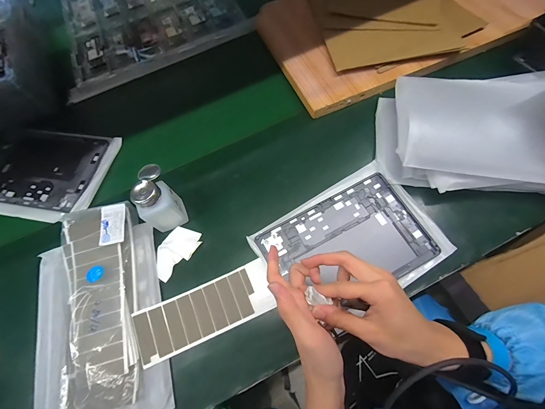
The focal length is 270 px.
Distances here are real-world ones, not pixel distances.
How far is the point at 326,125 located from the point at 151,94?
0.453m

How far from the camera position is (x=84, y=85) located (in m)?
0.622

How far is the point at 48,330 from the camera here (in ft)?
1.338

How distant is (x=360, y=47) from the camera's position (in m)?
0.556

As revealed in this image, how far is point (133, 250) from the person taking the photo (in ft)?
1.463

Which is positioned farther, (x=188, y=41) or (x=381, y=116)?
(x=188, y=41)

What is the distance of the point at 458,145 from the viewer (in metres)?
0.434

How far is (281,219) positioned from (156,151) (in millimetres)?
339

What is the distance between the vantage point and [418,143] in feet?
1.386

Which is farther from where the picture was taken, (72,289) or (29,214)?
(29,214)

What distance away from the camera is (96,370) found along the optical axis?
35.7 centimetres

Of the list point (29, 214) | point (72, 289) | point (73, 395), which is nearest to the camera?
point (73, 395)

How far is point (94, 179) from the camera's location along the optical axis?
0.523 metres

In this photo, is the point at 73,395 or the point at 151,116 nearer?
the point at 73,395

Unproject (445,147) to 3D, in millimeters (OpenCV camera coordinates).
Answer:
(281, -93, 431)

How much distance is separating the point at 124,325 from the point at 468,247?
0.555 metres

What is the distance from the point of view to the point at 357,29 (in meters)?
0.578

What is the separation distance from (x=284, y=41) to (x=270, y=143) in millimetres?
265

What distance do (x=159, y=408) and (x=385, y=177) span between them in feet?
1.649

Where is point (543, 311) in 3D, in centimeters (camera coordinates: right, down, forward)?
(31.0, 12.3, 30.3)

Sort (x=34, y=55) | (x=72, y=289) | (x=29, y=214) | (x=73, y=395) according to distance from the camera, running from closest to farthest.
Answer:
(x=73, y=395) → (x=72, y=289) → (x=29, y=214) → (x=34, y=55)

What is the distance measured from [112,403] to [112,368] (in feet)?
0.134

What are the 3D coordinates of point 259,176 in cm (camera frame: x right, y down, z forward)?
(-2.5, -5.3, 49.6)
